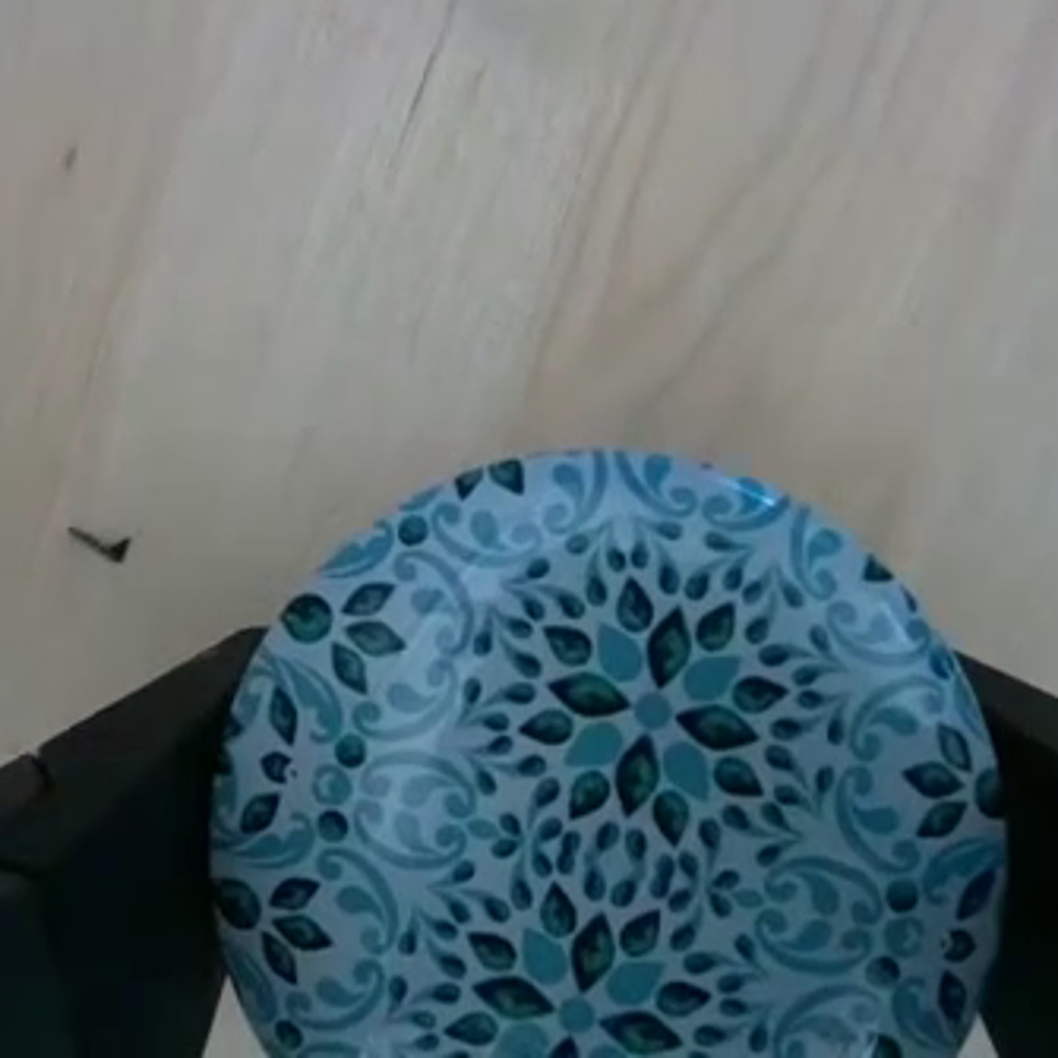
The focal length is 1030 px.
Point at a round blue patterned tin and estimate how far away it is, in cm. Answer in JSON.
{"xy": [611, 832], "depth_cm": 7.9}
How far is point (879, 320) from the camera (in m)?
0.116
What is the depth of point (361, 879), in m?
0.078
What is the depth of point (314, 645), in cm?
8.0
